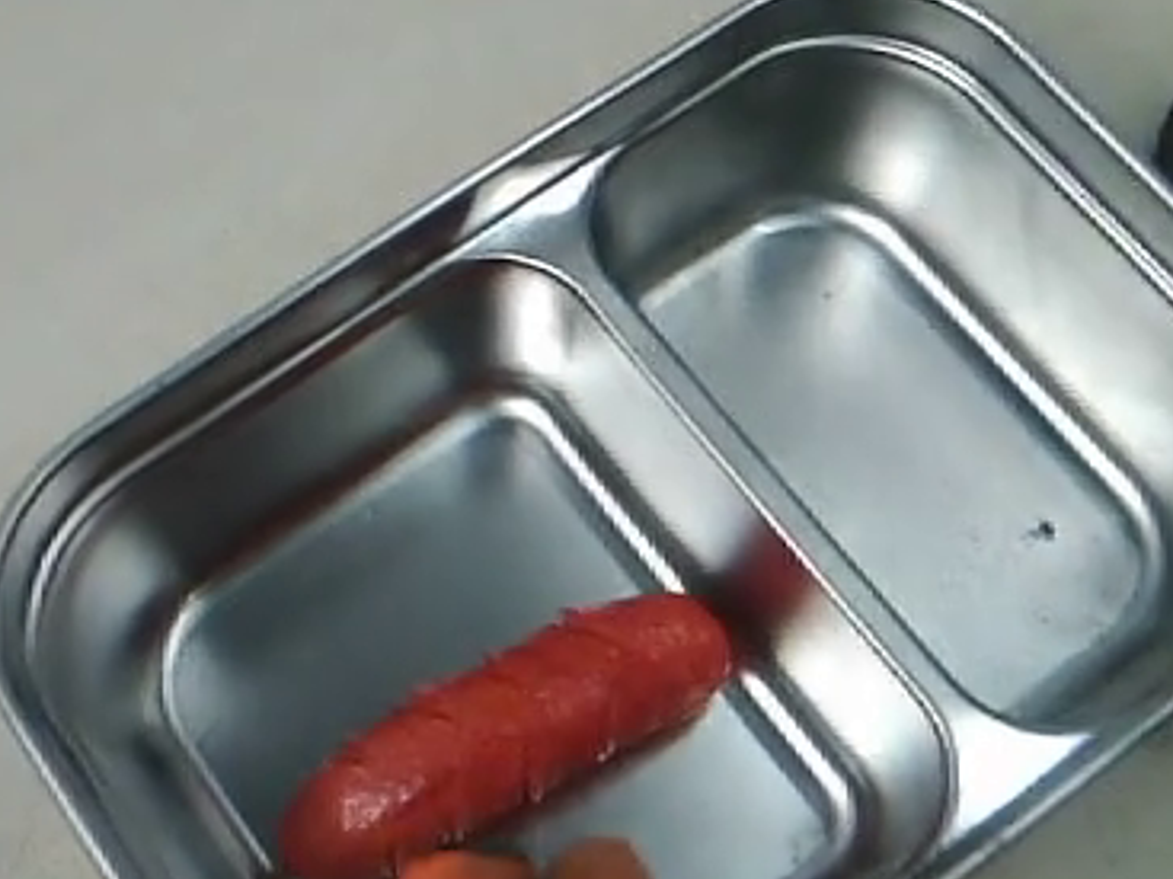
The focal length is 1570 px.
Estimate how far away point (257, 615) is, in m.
0.33
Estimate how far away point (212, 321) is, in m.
0.35
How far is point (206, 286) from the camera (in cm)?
35.5
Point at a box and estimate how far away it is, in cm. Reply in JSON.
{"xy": [65, 538], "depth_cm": 27.9}
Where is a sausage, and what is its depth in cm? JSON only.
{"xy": [506, 739], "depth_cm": 29.7}
